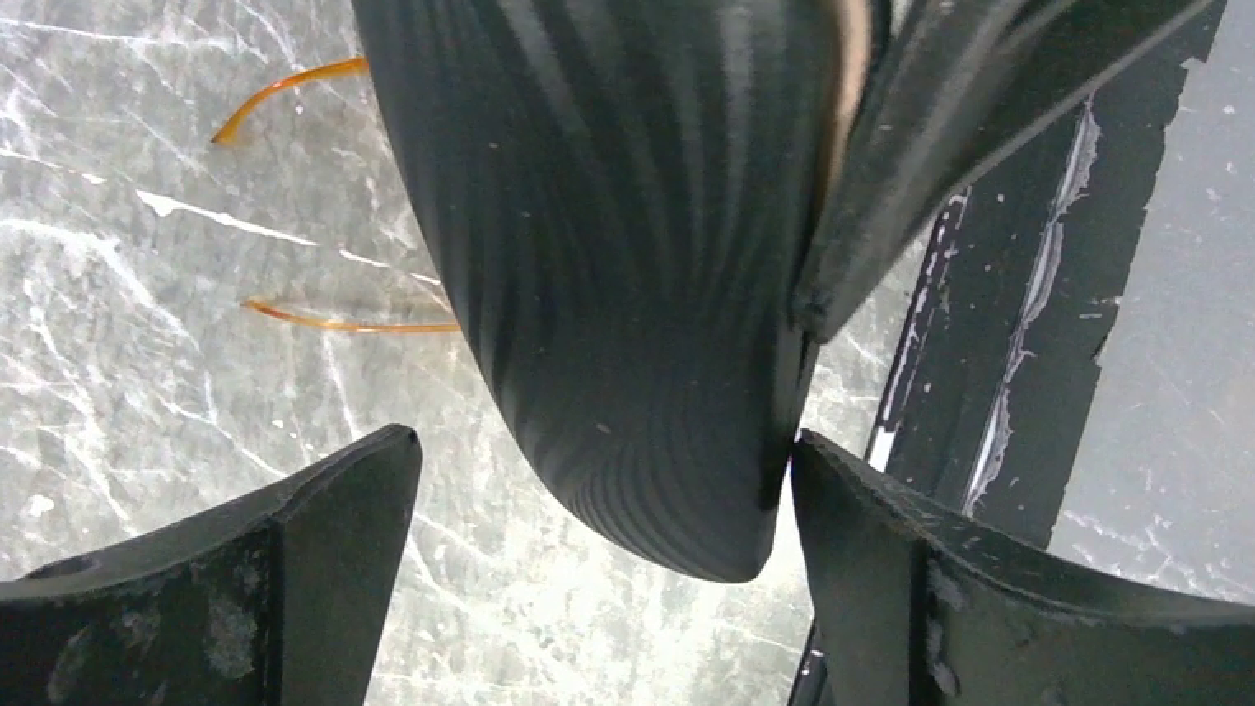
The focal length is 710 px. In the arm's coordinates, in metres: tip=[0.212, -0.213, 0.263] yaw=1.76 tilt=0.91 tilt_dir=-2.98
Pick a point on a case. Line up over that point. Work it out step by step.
Case: pixel (626, 254)
Where the gripper would land: (601, 440)
Offset right in the picture ≈ 0.003 m
Offset up in the picture ≈ 0.029 m
Picture right, in the arm's axes = (cos(yaw), sin(yaw)) = (cos(1.76), sin(1.76)) = (-0.188, 0.982)
Picture up, in the arm's axes = (-sin(yaw), cos(yaw)) = (-0.982, -0.188)
Move = offset right × picture right + offset up × picture up = 0.003 × (-0.188, 0.982) + 0.029 × (-0.982, -0.188) = (-0.029, -0.003) m
New position = tip + move = (0.212, -0.213) + (-0.029, -0.003) = (0.183, -0.216) m
Distance to move = √((-0.029)² + (-0.003)²) = 0.029 m
Lined up to begin with (within 0.02 m)? 0.029 ≥ 0.02, so no
